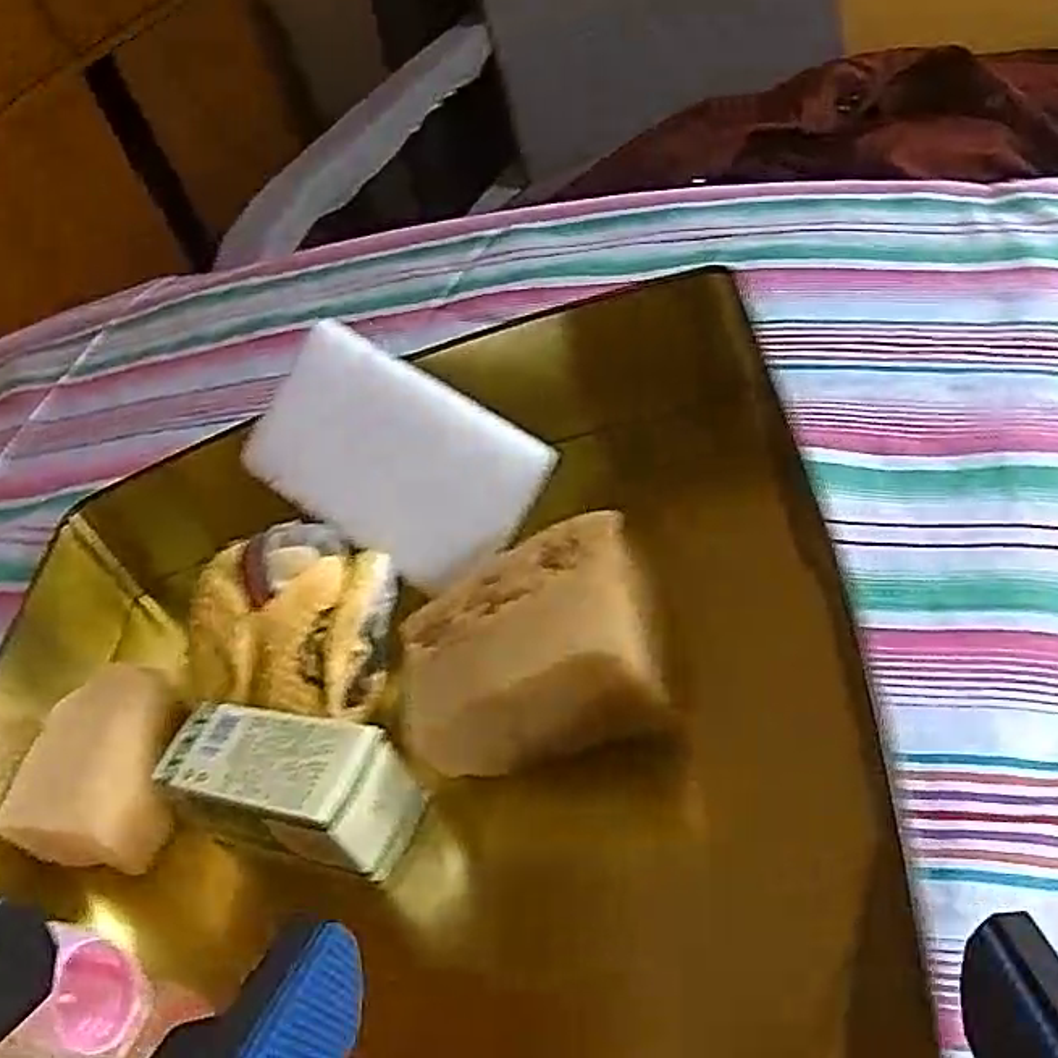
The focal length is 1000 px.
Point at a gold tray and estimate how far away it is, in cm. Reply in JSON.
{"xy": [648, 1044], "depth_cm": 20.8}
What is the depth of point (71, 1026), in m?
0.216
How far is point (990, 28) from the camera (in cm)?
72.9
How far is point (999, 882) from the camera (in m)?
0.209
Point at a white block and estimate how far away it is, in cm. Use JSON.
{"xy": [370, 446], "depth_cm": 30.1}
